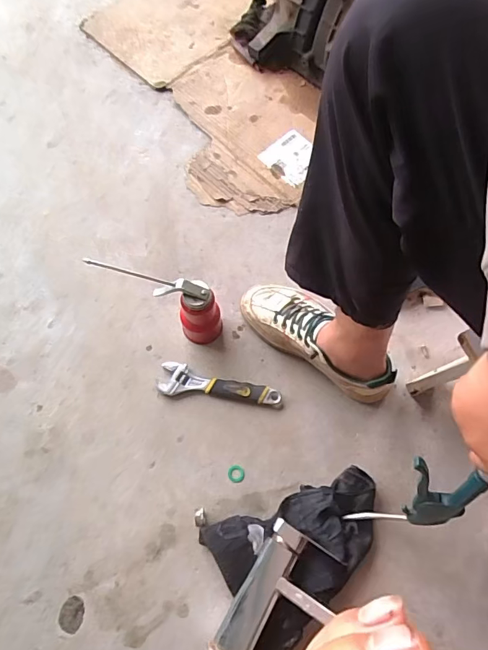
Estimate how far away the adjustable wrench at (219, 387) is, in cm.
67.5
